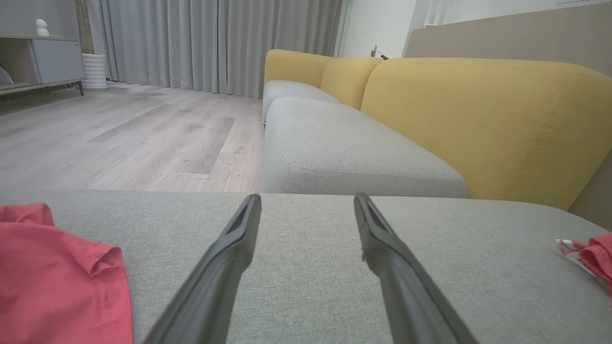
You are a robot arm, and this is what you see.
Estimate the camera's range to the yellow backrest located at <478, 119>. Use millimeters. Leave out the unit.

690

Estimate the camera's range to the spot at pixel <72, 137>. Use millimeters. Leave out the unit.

1273

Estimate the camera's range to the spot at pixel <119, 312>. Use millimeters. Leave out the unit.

152

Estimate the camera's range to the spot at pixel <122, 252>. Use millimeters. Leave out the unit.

206

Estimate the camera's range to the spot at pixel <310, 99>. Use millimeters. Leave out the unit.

1341

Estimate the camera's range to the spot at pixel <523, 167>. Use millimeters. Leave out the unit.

583

